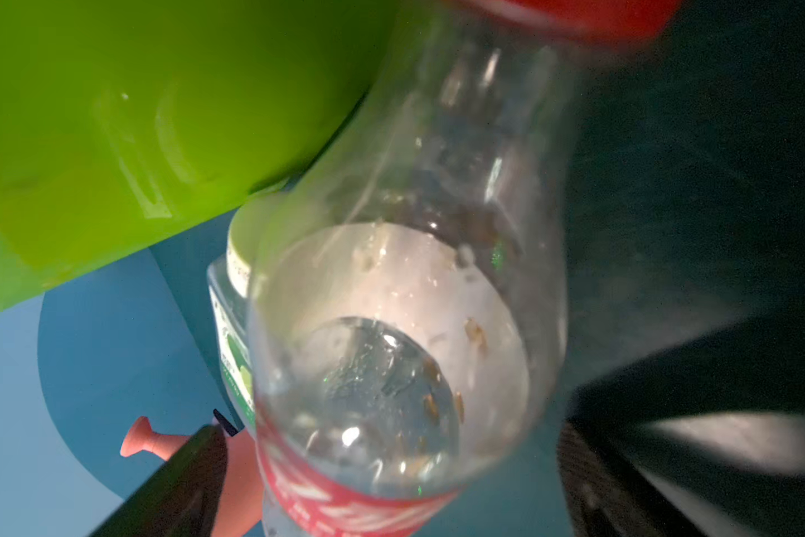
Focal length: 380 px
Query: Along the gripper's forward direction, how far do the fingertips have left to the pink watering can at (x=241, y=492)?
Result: approx. 0.192 m
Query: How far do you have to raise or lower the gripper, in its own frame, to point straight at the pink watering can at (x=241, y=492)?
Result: down by 0.353 m
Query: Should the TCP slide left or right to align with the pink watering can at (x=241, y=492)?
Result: left
